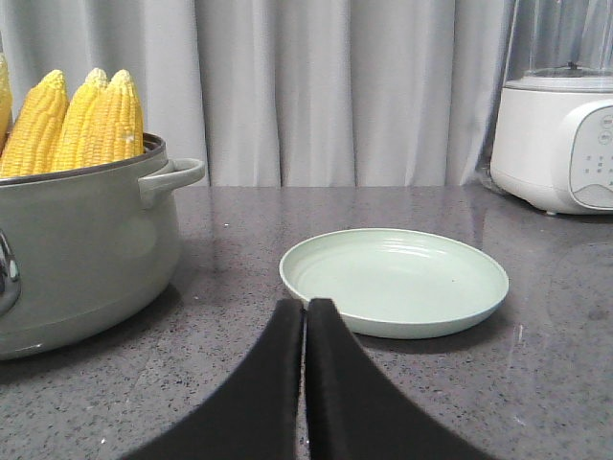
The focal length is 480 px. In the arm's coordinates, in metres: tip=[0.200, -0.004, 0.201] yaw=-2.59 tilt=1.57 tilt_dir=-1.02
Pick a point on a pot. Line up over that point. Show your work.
Pot: at (90, 234)
Where the gripper would land: below the picture
Offset right in the picture ≈ -0.144 m
Offset up in the picture ≈ 0.200 m
Picture right, in the arm's axes = (cos(yaw), sin(yaw)) = (cos(-2.59), sin(-2.59)) = (-0.852, -0.524)
Picture up, in the arm's axes = (-sin(yaw), cos(yaw)) = (0.524, -0.852)
Move = offset right × picture right + offset up × picture up = -0.144 × (-0.852, -0.524) + 0.200 × (0.524, -0.852) = (0.227, -0.095) m
New position = tip + move = (0.200, -0.004) + (0.227, -0.095) = (0.427, -0.099) m
Distance to move = √(0.227² + (-0.095)²) = 0.246 m
Lined up before moving (within 0.02 m)? 0.246 ≥ 0.02, so no
